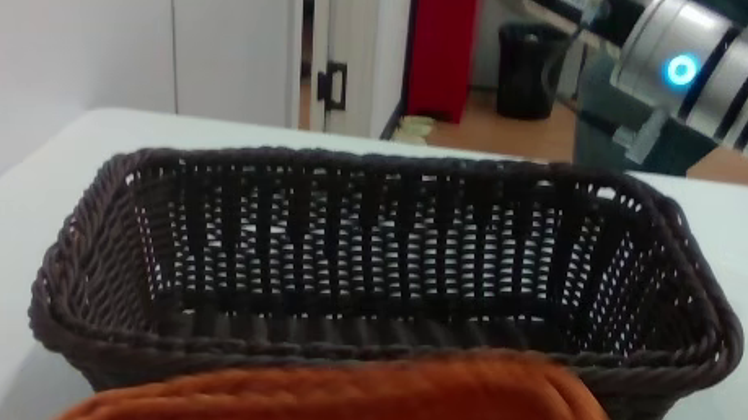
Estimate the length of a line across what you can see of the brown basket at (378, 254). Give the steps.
Real size ≈ 28.8 cm
Edge pixels: (57, 237), (742, 336)
Apparent size = √((742 − 57)² + (336 − 237)²) = 692 px
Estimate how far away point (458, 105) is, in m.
3.164
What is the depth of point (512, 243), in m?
0.544
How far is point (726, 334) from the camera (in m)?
0.395
